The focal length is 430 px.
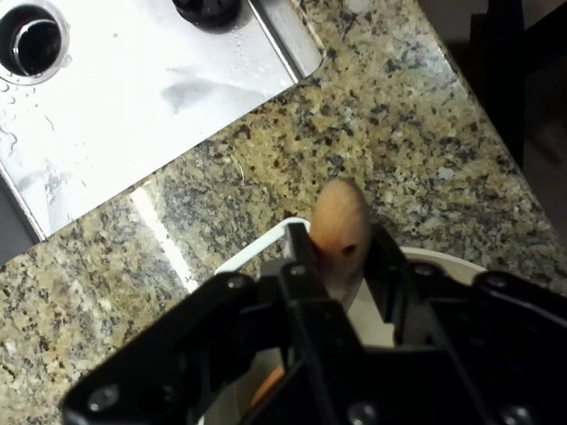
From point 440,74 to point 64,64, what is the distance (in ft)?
1.473

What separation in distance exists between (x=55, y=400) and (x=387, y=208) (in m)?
0.349

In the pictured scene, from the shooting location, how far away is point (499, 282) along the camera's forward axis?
0.128 meters

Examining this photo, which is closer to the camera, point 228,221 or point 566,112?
point 228,221

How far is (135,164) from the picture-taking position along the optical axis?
0.543 m

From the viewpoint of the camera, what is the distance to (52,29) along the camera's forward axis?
553 mm

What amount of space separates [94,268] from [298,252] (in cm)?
29.8

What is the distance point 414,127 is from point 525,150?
3.327ft

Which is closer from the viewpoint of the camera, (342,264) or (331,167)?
(342,264)

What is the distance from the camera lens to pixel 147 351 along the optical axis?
0.096 metres

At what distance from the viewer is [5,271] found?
15.15 inches

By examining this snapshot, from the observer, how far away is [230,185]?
0.379 metres

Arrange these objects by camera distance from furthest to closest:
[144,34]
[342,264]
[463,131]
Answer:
[144,34] > [463,131] > [342,264]

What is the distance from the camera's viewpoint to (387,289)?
0.142 metres

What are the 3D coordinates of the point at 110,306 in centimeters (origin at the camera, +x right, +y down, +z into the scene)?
(-15.7, 8.6, 38.5)

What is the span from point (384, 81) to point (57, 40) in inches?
17.17

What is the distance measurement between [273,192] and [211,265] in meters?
0.086

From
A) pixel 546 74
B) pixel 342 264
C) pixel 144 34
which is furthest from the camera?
pixel 546 74

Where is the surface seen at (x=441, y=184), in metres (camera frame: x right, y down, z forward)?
(0.134, -0.024, 0.377)

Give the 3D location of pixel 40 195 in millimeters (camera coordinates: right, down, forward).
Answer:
(-311, -22, 539)

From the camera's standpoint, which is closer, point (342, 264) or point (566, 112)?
point (342, 264)

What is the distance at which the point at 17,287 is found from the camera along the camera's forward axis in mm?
385

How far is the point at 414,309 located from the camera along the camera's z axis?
0.120 metres
